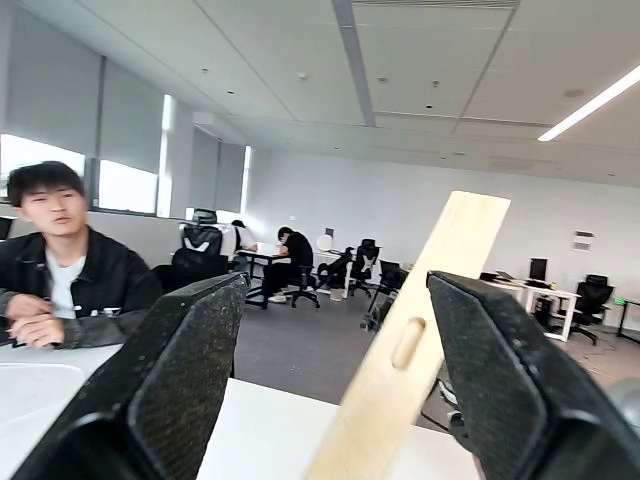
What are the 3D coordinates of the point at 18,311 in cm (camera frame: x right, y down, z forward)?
(-79.9, 13.6, 77.3)

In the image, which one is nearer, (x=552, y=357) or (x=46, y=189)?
(x=552, y=357)

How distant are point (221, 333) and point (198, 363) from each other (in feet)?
0.044

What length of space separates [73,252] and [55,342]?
25.8 cm

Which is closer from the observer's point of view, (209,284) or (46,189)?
(209,284)

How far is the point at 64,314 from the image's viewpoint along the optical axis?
2.869 ft

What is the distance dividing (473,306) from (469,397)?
0.070ft

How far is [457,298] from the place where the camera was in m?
0.078

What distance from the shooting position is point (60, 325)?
753 mm

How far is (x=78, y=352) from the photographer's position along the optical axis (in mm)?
772

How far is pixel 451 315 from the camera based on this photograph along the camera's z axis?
8.0 centimetres

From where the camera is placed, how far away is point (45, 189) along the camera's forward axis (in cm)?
77.6

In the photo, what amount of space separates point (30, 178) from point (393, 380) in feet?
3.429

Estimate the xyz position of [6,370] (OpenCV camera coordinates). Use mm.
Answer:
(-698, 242, 643)

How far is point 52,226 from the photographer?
0.798 meters

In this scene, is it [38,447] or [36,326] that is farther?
[36,326]

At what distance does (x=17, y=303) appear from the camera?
78.1 centimetres
